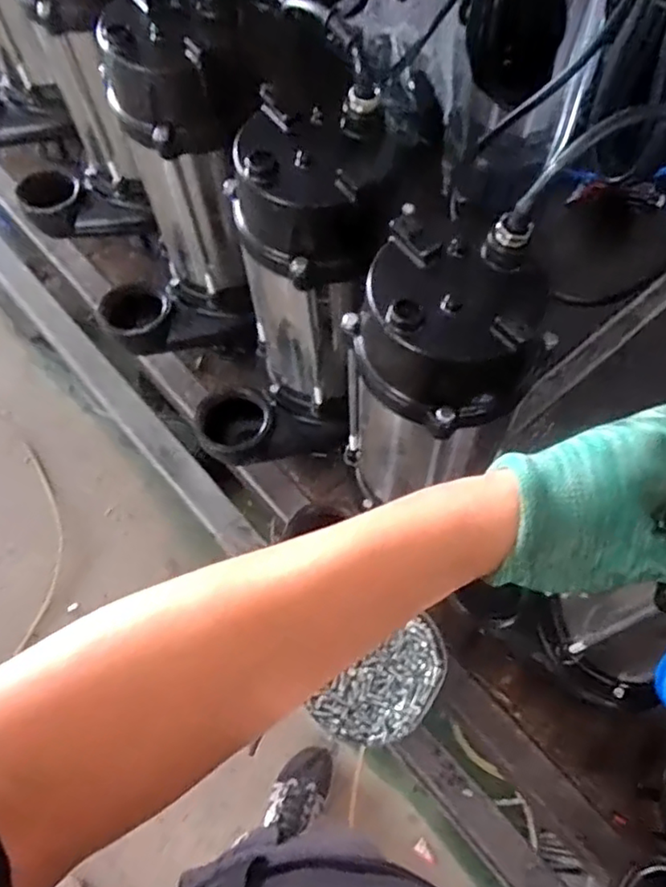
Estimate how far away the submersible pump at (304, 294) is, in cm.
54.6
